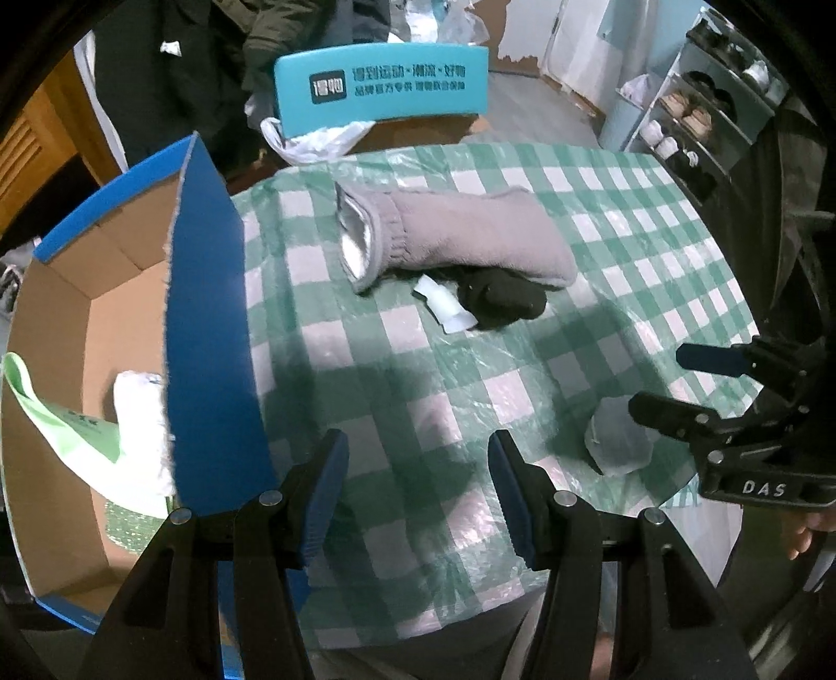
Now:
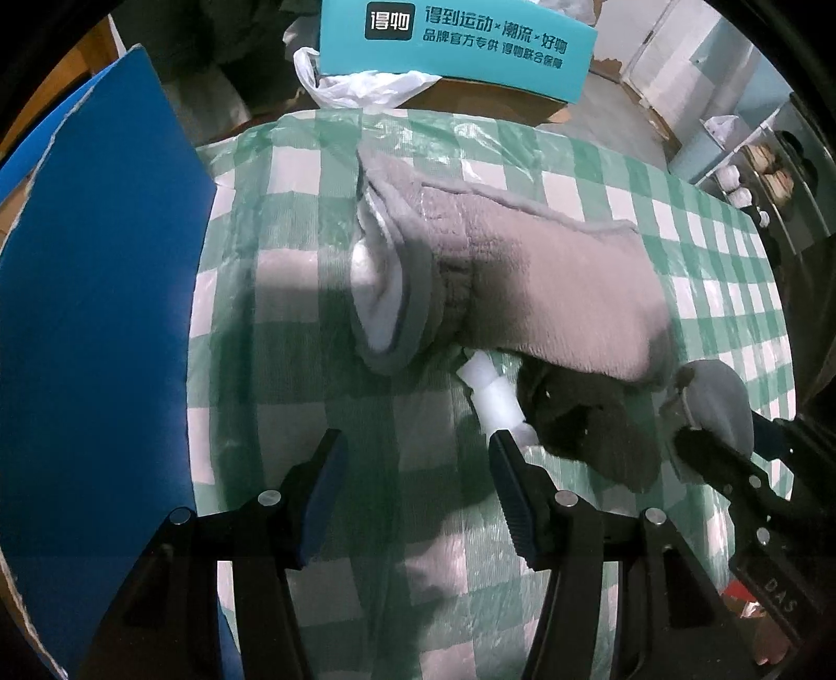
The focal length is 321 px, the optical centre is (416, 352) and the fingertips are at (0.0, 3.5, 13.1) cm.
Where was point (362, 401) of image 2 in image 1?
[363, 317]
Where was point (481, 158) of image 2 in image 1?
[408, 174]
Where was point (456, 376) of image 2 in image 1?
[415, 293]
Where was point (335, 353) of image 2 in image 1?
[342, 294]
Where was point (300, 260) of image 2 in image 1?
[312, 251]
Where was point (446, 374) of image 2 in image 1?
[409, 296]
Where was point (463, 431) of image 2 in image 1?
[427, 327]
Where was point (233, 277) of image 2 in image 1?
[272, 267]
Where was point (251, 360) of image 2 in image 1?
[294, 306]
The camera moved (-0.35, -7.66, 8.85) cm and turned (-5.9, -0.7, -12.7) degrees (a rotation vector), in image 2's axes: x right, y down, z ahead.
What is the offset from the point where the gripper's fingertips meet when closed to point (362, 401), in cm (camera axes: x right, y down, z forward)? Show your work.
Same point in image 1: (363, 317)
Lens distortion: small
Without the rotation = (363, 317) rotated by (5.9, 0.7, 12.7) degrees = (379, 273)
Disparity in y = 273 − 401 = -128 px
Pixels from centre = 273 − 352 = -79 px
Depth = (focal length × move down − pixels from centre × move ahead) ÷ disparity = (321 × (-7.66) − (-79) × 8.85) ÷ (-128) = (-2458.86 − (-699.15)) ÷ (-128) = -1759.71 ÷ (-128) = 13.7 cm
Right of the camera = (x − centre x) × depth ÷ focal length = (362 − 416) × 13.7 ÷ 321 = -2.3 cm
Down from the camera = (y − centre y) × depth ÷ focal length = (401 − 352) × 13.7 ÷ 321 = 2.1 cm
From the fingertips = (right, down, depth) − fingertips = (-2.3, 2.1, 13.7) − (0.0, 3.5, 13.1) = (-2.3, -1.4, 0.6) cm
Would closing now pinch that exact spot? maybe
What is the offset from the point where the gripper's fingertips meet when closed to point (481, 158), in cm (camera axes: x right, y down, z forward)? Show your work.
Same point in image 1: (408, 174)
Lens distortion: too large to triangulate
Depth ≈ 17.1 cm
Right of the camera ≈ 4.1 cm
Down from the camera ≈ -12.1 cm
From the fingertips = (right, down, depth) − fingertips = (4.1, -12.1, 17.1) − (0.0, 3.5, 13.1) = (4.1, -15.6, 4.0) cm
Would closing now pinch that exact spot? no
